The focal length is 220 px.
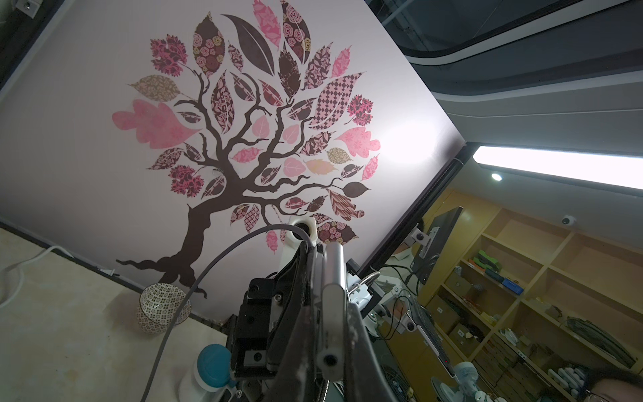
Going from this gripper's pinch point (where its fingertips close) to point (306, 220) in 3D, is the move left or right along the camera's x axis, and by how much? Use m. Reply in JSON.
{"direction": "left", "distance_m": 0.021}

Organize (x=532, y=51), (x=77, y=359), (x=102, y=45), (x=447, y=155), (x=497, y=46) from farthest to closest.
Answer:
1. (x=532, y=51)
2. (x=497, y=46)
3. (x=447, y=155)
4. (x=102, y=45)
5. (x=77, y=359)

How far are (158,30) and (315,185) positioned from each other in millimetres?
524

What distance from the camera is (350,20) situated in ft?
2.01

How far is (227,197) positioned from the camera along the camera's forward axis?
64.7cm

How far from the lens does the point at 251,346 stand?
0.585 ft

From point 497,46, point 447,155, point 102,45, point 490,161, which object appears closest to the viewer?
point 102,45

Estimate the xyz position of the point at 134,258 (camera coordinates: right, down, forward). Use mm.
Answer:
(-524, 171, 620)

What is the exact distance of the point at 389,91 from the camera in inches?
26.92

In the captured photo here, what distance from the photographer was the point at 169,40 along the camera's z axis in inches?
21.02

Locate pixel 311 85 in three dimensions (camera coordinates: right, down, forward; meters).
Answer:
(-0.036, -0.281, 0.630)

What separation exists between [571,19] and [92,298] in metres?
2.21

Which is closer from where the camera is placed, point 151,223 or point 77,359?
point 77,359

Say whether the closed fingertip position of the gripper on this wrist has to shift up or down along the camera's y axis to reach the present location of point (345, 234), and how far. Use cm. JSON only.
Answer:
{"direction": "down", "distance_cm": 8.5}

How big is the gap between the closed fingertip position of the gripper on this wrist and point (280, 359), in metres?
0.03

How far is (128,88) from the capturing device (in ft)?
1.75

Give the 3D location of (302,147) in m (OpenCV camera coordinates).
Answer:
(-0.063, -0.126, 0.666)

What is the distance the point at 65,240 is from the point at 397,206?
94.7 centimetres

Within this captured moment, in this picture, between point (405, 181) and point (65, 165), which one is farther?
point (405, 181)

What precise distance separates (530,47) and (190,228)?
2593mm

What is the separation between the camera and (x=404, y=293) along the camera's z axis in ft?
2.72

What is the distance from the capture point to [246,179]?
64.9 cm

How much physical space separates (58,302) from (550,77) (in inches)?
110.64

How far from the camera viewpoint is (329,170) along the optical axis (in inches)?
27.72

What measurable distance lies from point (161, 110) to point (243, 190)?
0.27m

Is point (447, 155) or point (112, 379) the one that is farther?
point (447, 155)

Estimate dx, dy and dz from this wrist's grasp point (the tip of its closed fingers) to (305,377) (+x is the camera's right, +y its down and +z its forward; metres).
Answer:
(-0.005, -0.003, -0.034)
